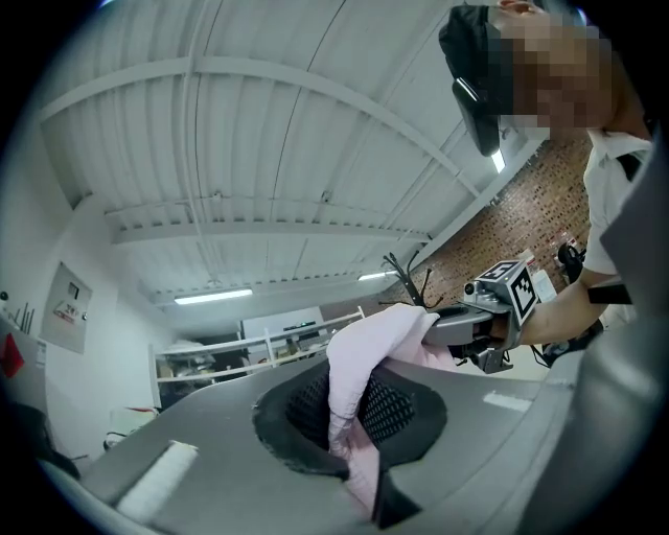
Operator: does pixel (240, 352) sit closer to the lens than pixel (423, 214) does
(A) Yes (B) No
Robot: (B)
Operator: does pixel (332, 280) sit closer to the lens than pixel (393, 187) does
(A) No (B) Yes
Robot: (A)
Operator: does pixel (370, 305) sit closer to the lens than pixel (372, 254) does
(A) Yes (B) No
Robot: (B)
Operator: How far off is pixel (408, 187) from whoever took this picture?
(A) 2.04 m (B) 0.82 m (C) 1.29 m (D) 3.23 m
Robot: (A)
Operator: I need the actual distance from pixel (332, 280) to pixel (372, 254), not the on-screen one.
(A) 1.09 m (B) 2.08 m (C) 0.57 m (D) 3.97 m
Robot: (A)
Operator: Can you measure pixel (408, 187) to pixel (240, 352)?
(A) 2.67 m (B) 4.88 m
Robot: (B)
